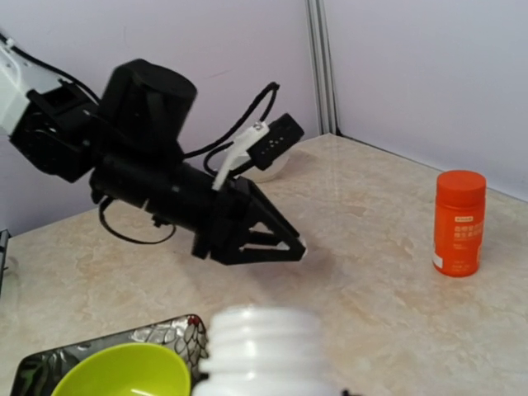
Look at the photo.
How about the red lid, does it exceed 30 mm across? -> yes
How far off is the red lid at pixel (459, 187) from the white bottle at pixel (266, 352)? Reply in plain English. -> Taking depth into account, the white bottle at pixel (266, 352) and the red lid at pixel (459, 187) are 373 mm apart.
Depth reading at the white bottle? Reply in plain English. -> From the lens, the white bottle is about 78 mm away.
